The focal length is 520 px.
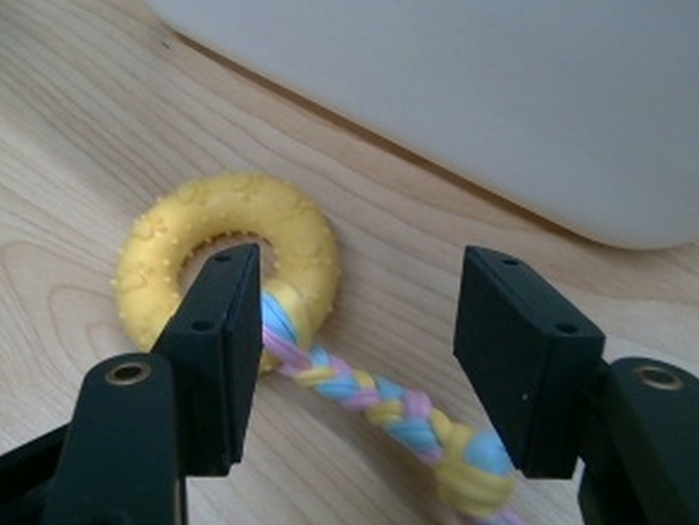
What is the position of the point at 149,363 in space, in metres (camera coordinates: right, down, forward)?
(-0.027, 0.014, 0.069)

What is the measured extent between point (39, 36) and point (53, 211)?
10.6 cm

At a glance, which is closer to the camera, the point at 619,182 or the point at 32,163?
the point at 619,182

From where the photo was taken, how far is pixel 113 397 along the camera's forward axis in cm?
6.2

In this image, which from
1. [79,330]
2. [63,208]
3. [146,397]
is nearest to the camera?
[146,397]

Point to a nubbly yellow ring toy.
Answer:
(244,204)

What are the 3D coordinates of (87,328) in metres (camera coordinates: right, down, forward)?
(-0.085, 0.021, 0.163)

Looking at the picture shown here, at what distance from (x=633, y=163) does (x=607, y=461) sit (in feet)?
0.292

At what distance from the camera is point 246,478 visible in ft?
0.460

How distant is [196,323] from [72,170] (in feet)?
0.503

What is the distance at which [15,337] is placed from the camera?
0.531 ft

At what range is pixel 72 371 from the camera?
0.511 ft

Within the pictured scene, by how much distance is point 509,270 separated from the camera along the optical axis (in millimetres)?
94

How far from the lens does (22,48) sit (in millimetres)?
232

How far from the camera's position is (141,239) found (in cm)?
15.5

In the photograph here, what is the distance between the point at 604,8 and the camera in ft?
0.356

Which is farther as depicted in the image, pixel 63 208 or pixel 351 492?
pixel 63 208

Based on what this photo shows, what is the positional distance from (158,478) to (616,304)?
0.151 m
